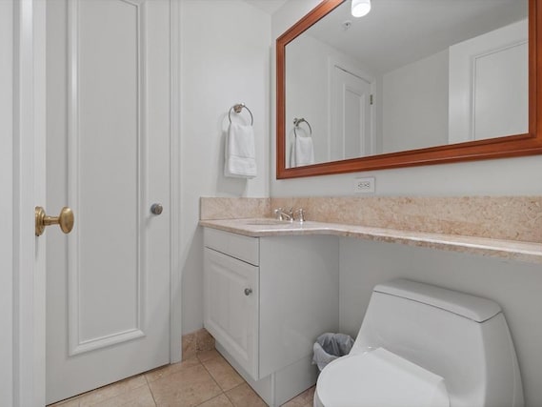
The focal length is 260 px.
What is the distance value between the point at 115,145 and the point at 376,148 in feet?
4.33

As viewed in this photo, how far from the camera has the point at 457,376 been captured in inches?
32.8

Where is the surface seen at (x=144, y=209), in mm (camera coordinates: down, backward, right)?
(31, -1389, -684)

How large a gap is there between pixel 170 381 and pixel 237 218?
0.95m

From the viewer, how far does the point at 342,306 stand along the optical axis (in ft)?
4.71

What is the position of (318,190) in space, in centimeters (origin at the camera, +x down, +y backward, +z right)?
(-8, -159, 28)

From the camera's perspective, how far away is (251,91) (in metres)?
1.82

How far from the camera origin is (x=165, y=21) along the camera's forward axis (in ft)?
4.78

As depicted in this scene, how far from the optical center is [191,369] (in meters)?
1.43

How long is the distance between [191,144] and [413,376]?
4.88ft

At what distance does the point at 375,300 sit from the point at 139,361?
4.09ft

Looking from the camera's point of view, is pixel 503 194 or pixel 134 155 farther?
pixel 134 155

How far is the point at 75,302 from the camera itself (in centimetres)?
121

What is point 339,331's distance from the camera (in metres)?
1.43

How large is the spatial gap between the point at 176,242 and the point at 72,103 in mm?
847

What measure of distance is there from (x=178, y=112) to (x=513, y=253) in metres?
1.56

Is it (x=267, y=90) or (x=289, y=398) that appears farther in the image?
(x=267, y=90)

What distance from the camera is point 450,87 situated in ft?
3.56

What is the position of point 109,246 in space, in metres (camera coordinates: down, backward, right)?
(0.22, -1.30, -0.82)

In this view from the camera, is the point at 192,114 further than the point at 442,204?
Yes

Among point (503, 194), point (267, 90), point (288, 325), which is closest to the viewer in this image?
point (503, 194)

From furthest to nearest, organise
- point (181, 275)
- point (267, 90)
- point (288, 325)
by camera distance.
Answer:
point (267, 90)
point (181, 275)
point (288, 325)

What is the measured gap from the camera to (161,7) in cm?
144
